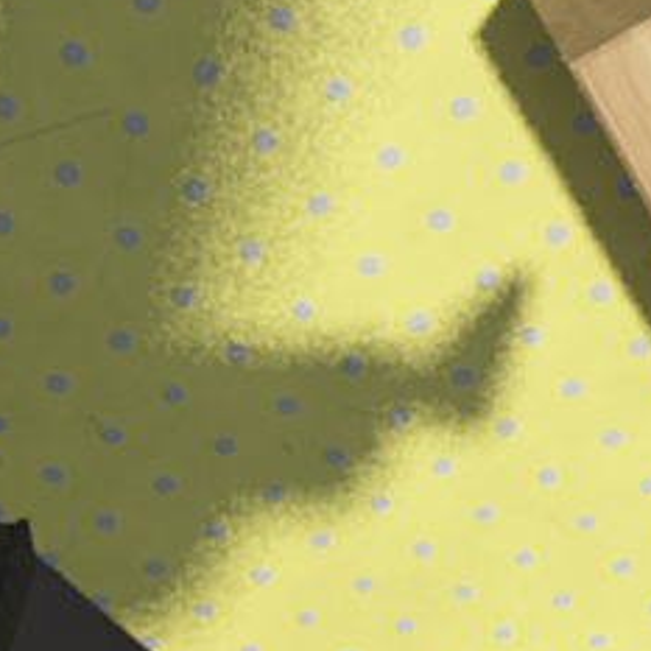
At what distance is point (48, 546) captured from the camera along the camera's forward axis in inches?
12.01

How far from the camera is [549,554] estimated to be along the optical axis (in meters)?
0.31

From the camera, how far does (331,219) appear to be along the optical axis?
0.26m

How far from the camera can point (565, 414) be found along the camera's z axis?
11.33 inches

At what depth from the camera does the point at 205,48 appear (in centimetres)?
24.0

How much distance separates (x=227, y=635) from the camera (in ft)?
1.06

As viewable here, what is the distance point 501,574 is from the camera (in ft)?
1.03
